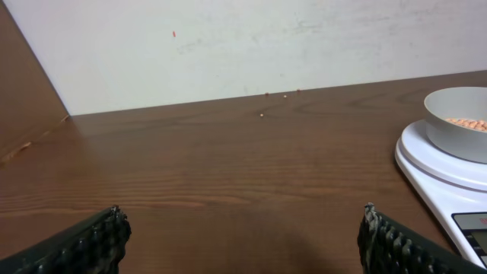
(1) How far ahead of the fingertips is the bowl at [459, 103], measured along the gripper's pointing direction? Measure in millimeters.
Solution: 242 millimeters
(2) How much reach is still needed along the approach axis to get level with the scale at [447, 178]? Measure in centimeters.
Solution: 14.6 centimeters
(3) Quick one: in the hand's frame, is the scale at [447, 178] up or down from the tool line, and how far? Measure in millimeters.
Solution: down by 83 millimeters
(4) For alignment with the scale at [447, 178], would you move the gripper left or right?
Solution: right
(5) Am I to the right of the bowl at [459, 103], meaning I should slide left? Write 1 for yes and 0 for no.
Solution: 0
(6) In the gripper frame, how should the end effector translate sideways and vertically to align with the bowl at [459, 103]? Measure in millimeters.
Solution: right by 285 millimeters, then down by 30 millimeters
